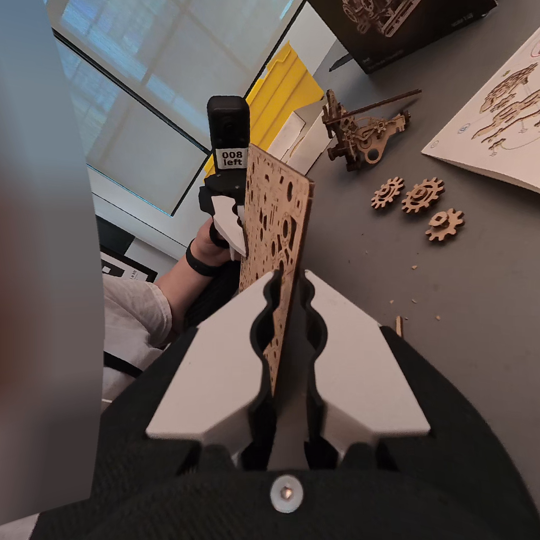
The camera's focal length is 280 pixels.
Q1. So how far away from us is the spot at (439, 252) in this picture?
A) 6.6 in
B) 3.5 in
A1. A

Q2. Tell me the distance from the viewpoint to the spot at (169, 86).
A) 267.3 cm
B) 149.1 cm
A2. A

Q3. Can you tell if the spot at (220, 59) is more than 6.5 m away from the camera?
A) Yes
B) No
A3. B

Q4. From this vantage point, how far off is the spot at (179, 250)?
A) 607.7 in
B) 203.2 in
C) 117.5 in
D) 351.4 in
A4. C

